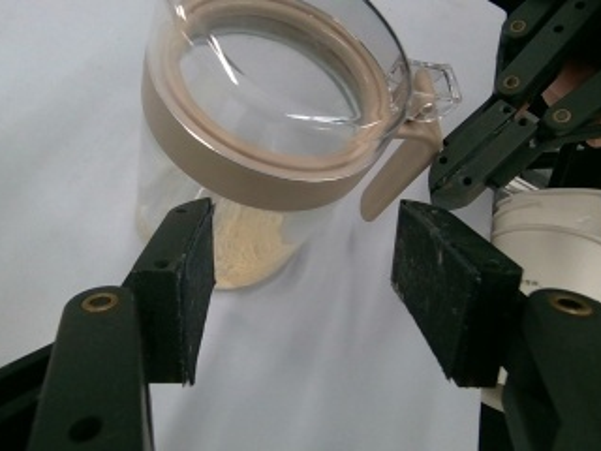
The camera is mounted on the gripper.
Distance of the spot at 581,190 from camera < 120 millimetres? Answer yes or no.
No

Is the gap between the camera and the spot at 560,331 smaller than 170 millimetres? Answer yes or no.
Yes

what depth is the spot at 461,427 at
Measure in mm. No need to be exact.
200

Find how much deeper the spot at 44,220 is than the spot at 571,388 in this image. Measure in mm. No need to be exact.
108

